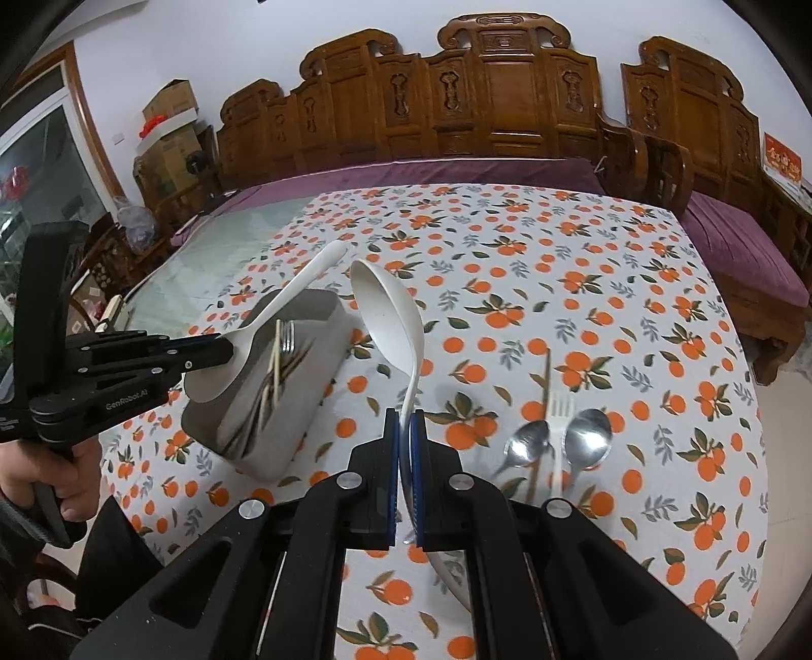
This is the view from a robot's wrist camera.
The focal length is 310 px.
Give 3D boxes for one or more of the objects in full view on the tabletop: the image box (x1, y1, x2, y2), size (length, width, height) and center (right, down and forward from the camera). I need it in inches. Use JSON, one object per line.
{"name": "metal spoon", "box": [564, 409, 613, 485], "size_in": [1.8, 1.7, 0.8], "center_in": [5.8, 3.5, 8.3]}
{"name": "metal spoon", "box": [491, 420, 551, 480], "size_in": [2.0, 1.2, 0.7], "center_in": [3.6, 3.7, 8.9]}

